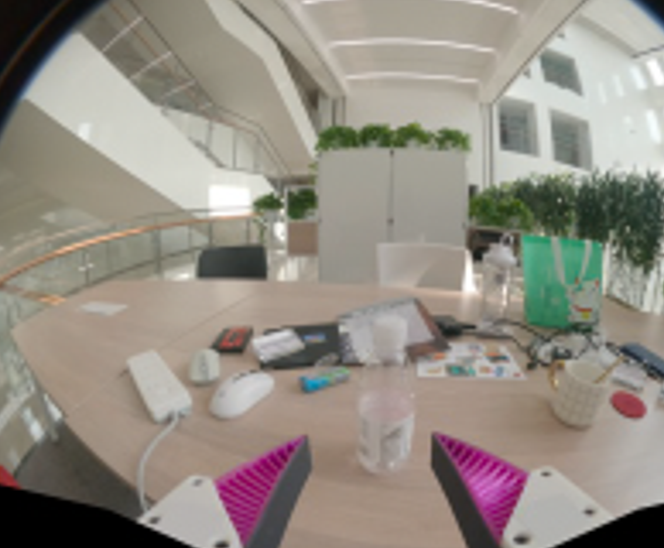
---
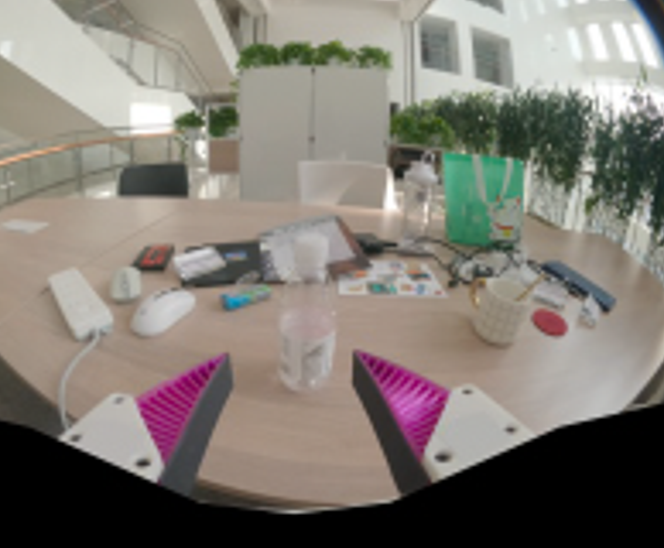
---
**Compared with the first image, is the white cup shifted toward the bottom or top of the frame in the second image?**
top

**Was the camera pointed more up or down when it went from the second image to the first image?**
up

